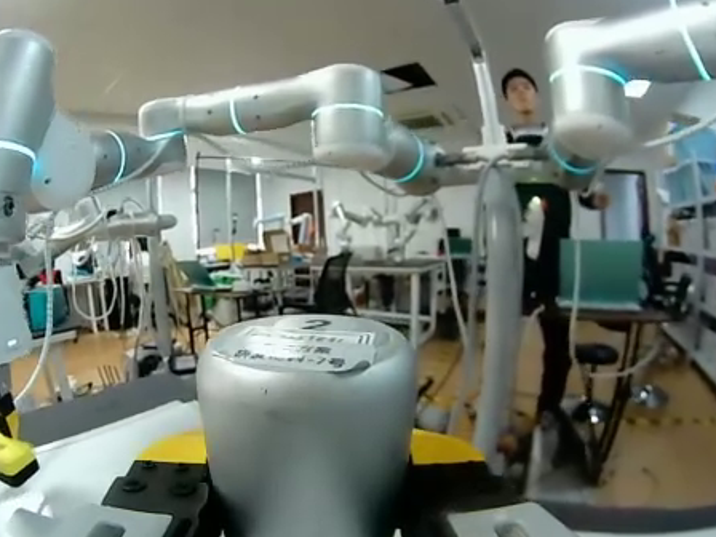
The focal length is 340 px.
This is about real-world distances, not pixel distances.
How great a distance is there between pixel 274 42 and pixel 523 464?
304.6 cm

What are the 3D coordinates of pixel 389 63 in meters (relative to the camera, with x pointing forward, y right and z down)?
(2.716, 0.339, -1.897)

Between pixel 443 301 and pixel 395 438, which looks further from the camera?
pixel 443 301

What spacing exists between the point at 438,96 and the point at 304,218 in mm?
2843

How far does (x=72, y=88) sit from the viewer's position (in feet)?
6.36

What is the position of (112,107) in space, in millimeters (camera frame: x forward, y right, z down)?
(2575, -2499, -1767)

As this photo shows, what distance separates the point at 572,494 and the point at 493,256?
0.72m

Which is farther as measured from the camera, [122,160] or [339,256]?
[339,256]

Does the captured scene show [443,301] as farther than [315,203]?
No

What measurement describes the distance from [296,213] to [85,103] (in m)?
3.87

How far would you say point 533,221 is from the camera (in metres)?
0.82

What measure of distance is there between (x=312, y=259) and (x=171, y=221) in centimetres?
270.1

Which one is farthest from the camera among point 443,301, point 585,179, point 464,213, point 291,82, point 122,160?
point 464,213

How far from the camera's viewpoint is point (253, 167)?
15.418ft

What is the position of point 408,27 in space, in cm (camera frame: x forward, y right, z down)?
(213.9, 45.1, -187.3)

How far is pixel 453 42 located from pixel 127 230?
9.158 ft

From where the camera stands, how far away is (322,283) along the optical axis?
7.493 ft

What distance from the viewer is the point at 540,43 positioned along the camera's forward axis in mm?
2055

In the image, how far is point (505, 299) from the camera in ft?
2.79

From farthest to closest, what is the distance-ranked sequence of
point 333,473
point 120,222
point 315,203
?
1. point 315,203
2. point 120,222
3. point 333,473

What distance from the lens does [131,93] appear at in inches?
96.58

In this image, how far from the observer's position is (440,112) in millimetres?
3909

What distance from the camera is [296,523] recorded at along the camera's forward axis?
0.06 meters
